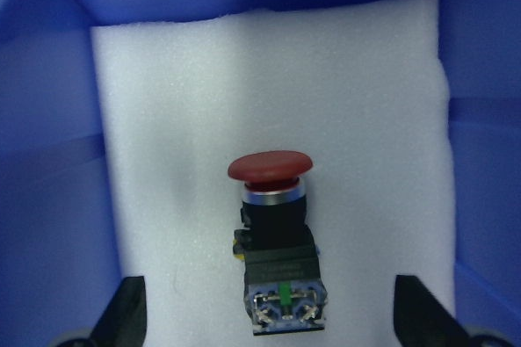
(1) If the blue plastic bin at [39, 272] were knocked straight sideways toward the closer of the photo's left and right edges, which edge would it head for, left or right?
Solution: left
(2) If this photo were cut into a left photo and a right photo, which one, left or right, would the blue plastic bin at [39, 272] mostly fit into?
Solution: left
